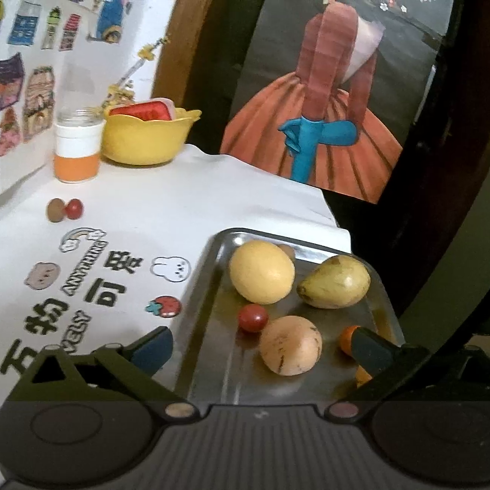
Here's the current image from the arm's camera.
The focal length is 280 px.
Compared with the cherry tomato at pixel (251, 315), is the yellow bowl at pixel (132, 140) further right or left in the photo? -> left
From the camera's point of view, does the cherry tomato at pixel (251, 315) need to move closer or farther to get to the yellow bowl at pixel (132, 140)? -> farther
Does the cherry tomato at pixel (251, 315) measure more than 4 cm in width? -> no
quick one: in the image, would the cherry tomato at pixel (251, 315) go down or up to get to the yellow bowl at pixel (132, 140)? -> up
